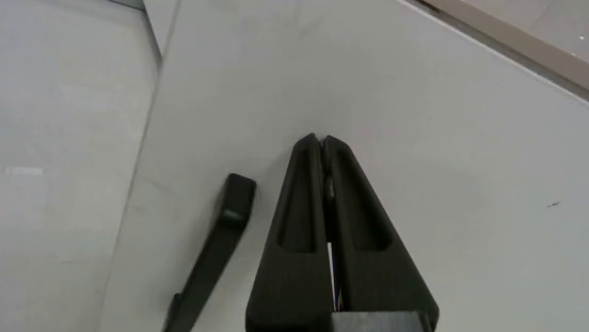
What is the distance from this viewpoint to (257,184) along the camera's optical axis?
5.03 inches

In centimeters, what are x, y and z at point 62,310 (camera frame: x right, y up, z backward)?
(-40.3, -25.1, -61.0)

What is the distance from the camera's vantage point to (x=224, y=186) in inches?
4.95

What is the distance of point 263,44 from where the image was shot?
0.114 m

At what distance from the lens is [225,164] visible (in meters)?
0.128

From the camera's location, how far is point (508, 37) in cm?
34.4

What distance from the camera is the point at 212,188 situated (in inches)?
5.16

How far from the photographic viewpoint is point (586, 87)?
11.11 inches

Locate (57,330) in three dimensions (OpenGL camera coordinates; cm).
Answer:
(-40.1, -27.8, -59.4)

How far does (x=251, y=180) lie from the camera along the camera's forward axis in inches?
4.94

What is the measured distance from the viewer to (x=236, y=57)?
11.3 centimetres
